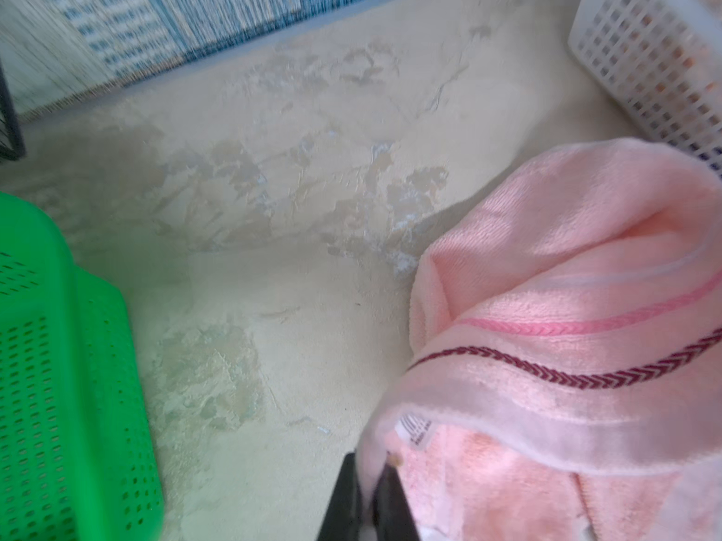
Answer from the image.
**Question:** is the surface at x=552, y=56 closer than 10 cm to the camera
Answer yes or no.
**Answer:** no

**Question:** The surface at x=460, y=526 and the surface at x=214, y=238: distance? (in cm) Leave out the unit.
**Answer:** 26.7

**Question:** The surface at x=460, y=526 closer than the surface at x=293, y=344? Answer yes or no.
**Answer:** yes

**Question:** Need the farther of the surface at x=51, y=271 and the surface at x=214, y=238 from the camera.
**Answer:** surface at x=214, y=238

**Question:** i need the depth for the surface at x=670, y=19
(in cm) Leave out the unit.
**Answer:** 20.5

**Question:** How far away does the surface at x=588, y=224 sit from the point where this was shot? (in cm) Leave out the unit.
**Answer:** 22.1

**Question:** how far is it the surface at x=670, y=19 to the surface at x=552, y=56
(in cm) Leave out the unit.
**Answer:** 10.5

